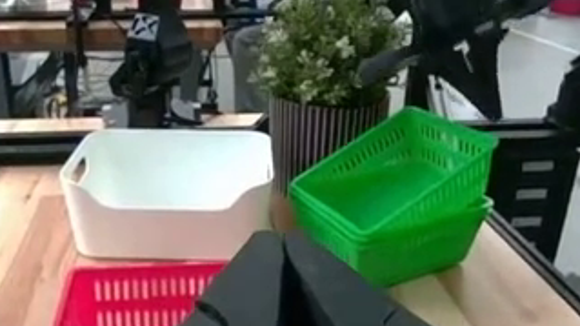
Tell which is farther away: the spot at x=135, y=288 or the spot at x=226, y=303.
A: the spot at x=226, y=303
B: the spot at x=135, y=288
B
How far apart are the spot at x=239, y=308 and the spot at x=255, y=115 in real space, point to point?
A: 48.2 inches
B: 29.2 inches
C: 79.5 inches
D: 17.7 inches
B
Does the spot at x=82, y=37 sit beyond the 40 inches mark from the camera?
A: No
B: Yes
B
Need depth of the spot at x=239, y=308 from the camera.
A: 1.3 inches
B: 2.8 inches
B
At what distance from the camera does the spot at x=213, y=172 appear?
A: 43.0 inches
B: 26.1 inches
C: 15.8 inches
B
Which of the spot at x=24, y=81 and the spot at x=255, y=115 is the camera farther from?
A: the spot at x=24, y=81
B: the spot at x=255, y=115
A
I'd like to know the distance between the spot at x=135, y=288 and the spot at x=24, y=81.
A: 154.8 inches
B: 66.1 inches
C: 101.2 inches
B
